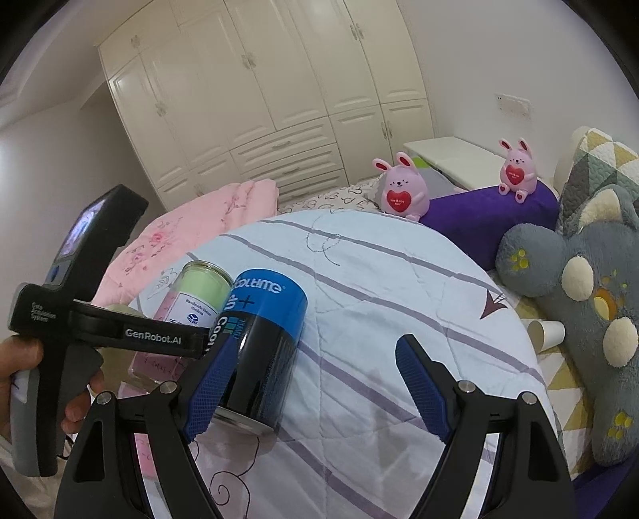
> Tell which is farther away: the purple bolster near [487, 216] or the bed near [399, 280].
the purple bolster
> Tell which is farther away: point [375, 207] or the folded pink blanket near [191, 232].
point [375, 207]
> Tell which is farther away: point [163, 224] or point [113, 268].
point [163, 224]
> Tell which is farther away: point [218, 299] or point [276, 163].
point [276, 163]
> Tell which is farther away: point [266, 431] or point [479, 255].
point [479, 255]
> What is the direct line distance between the folded pink blanket near [191, 232] and the purple bolster near [487, 216] in inches?
42.4 inches
